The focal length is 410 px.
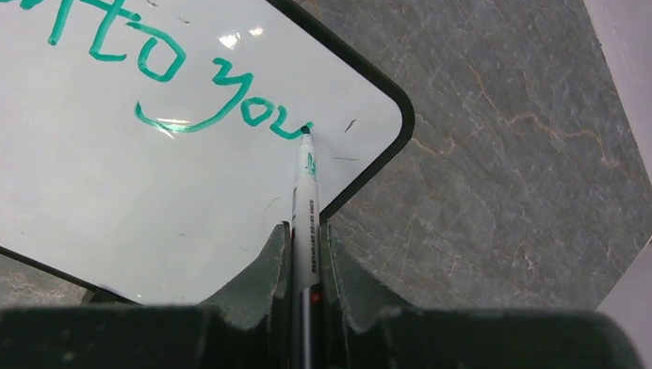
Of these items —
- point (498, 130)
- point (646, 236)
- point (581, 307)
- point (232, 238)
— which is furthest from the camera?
point (646, 236)

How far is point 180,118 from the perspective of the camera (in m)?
0.178

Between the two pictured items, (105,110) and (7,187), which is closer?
(105,110)

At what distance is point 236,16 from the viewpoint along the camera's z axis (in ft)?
0.502

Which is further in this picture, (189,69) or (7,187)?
(7,187)

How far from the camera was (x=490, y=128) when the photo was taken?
41.5 cm

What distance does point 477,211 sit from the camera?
414 mm

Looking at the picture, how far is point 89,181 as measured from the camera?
0.649 ft

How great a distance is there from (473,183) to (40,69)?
0.364m

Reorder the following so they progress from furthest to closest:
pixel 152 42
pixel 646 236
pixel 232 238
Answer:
pixel 646 236 > pixel 232 238 > pixel 152 42

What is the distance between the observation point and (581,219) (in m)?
0.485

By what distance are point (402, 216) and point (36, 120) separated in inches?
11.32

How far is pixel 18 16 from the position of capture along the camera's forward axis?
0.151m

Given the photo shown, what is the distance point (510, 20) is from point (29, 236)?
0.448m

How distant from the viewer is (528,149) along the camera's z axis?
43.9 cm

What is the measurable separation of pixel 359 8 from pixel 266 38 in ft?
0.702

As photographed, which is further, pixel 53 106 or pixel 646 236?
pixel 646 236

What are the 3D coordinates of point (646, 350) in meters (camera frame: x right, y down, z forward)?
(0.369, 0.192, 0.476)

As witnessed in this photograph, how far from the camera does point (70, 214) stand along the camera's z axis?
0.691ft

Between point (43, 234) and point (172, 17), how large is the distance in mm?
150

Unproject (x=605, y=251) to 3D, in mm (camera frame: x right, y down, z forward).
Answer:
(344, 83, 509)

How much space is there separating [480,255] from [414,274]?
3.30 inches

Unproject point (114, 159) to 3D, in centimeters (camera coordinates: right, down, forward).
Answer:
(-10.1, -1.2, 19.1)
